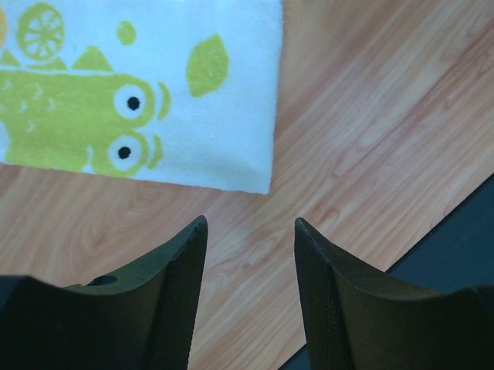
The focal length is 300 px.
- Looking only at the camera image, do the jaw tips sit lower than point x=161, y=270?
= no
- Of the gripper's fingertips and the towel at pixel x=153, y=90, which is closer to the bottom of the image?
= the gripper's fingertips
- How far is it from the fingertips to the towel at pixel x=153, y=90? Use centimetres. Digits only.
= 12.2
